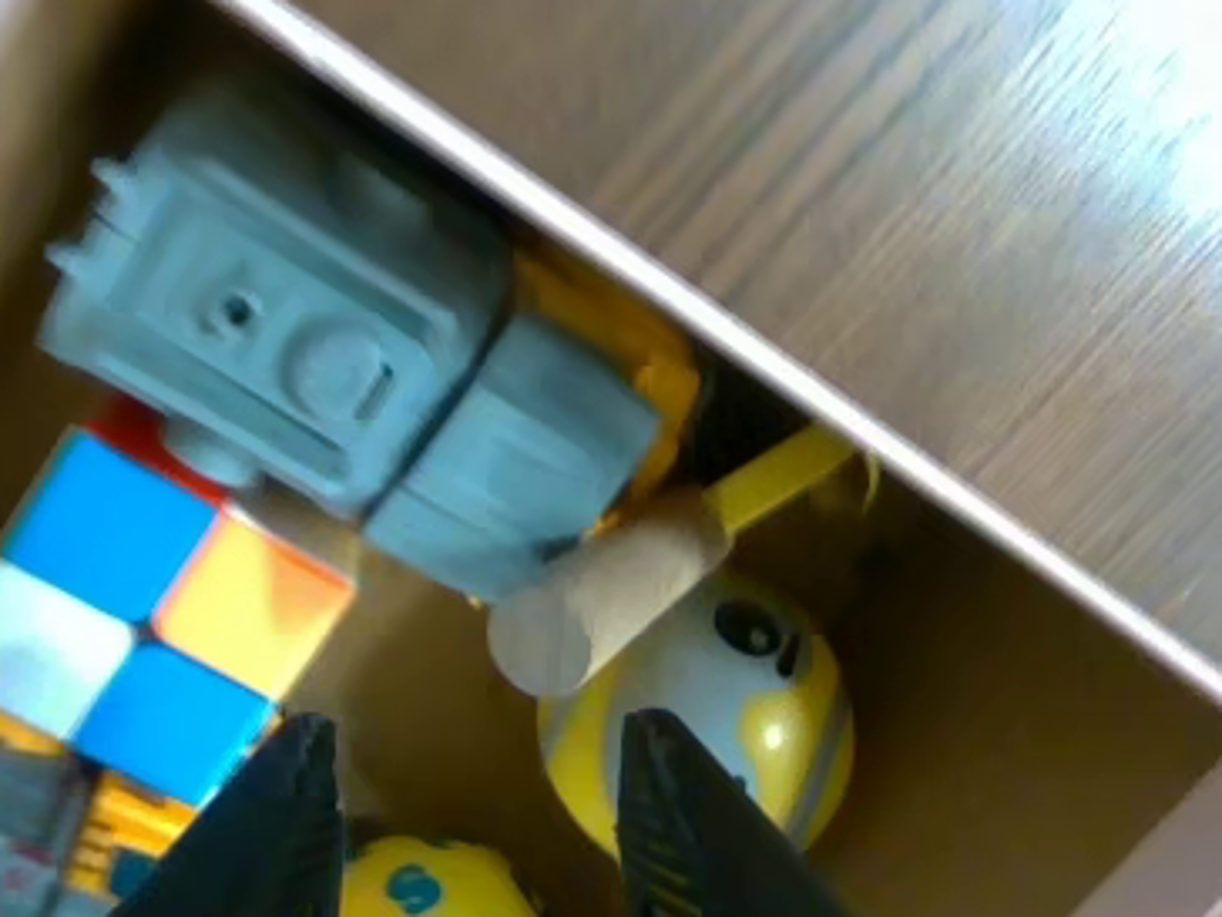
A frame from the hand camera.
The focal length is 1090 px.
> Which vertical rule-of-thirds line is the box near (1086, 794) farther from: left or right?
left
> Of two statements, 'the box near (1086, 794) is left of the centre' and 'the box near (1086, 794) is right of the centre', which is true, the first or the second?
the second
